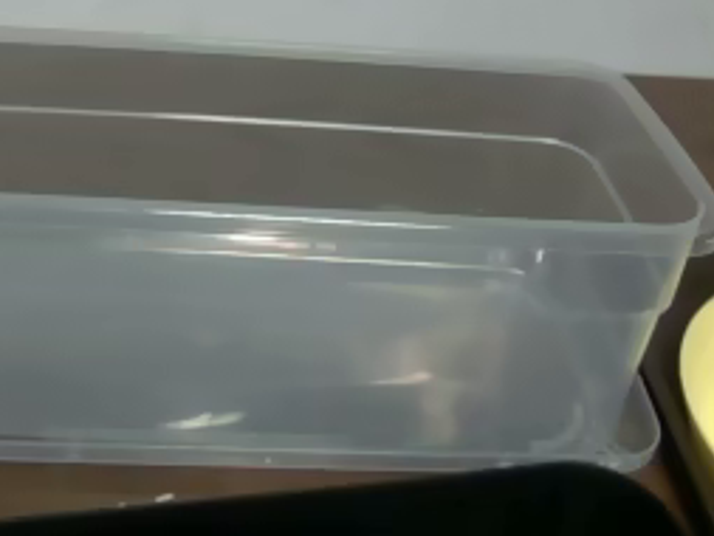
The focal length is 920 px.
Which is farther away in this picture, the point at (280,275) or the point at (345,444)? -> point at (345,444)
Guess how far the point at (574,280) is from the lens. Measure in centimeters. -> 27.0
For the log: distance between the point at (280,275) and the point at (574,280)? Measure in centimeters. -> 8.5
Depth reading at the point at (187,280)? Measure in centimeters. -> 26.8
